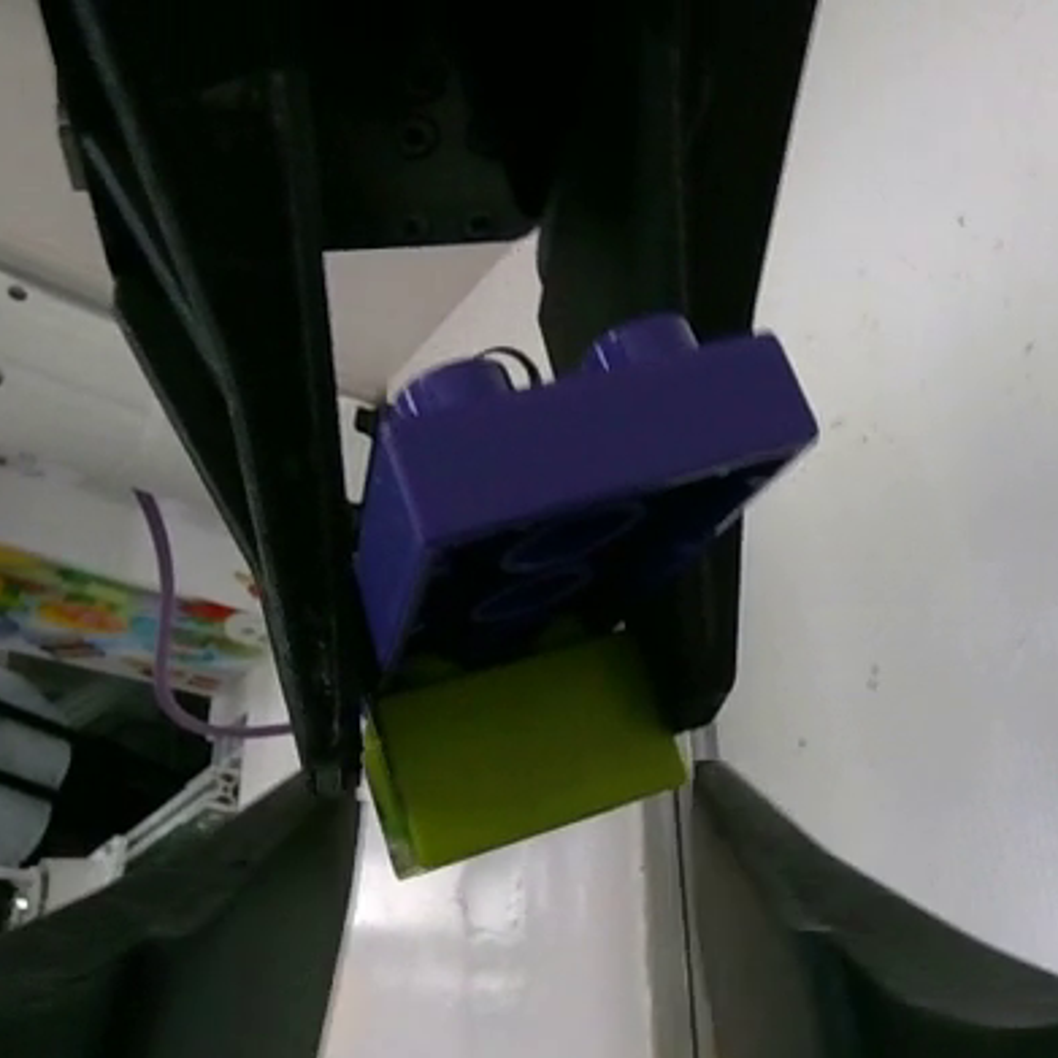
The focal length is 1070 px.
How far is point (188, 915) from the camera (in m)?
0.088
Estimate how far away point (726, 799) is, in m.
0.121
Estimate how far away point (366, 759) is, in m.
0.117
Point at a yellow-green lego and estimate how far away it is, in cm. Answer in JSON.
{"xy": [518, 750], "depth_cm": 11.5}
